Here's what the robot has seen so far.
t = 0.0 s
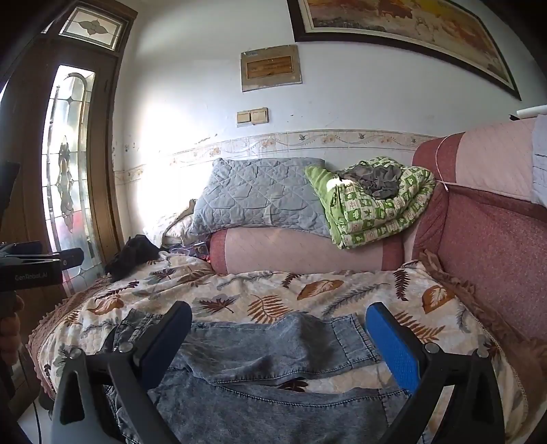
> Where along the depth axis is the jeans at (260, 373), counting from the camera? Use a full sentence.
The photo places the jeans at (260, 373) at a depth of 12.7 inches.
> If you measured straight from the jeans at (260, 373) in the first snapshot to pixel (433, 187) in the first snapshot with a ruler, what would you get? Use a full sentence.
The jeans at (260, 373) in the first snapshot and pixel (433, 187) in the first snapshot are 32.1 inches apart.
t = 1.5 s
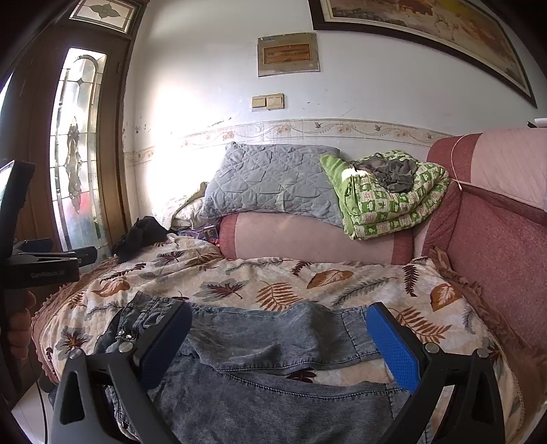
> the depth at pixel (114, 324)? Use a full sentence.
In this image, the depth of pixel (114, 324) is roughly 14.1 inches.
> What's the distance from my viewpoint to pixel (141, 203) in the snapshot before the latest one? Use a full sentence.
Pixel (141, 203) in the snapshot before the latest one is at a depth of 46.8 inches.
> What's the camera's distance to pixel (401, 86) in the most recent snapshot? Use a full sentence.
Pixel (401, 86) in the most recent snapshot appears at a camera distance of 28.0 inches.
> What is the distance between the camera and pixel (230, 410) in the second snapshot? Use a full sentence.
From the lens, pixel (230, 410) in the second snapshot is about 9.2 inches away.
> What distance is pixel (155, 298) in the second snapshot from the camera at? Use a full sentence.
Measured from the camera, pixel (155, 298) in the second snapshot is 19.4 inches away.
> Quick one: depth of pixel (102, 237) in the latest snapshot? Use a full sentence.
The estimated depth of pixel (102, 237) in the latest snapshot from the camera is 39.4 inches.
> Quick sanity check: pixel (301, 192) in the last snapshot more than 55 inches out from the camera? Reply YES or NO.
NO
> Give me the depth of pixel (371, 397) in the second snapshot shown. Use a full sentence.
The range from the camera to pixel (371, 397) in the second snapshot shown is 9.0 inches.
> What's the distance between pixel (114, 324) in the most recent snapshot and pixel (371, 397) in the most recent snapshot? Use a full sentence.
The direct distance between pixel (114, 324) in the most recent snapshot and pixel (371, 397) in the most recent snapshot works out to 21.4 inches.
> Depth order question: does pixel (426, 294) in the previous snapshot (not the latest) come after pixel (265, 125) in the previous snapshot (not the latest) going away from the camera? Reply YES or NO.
NO
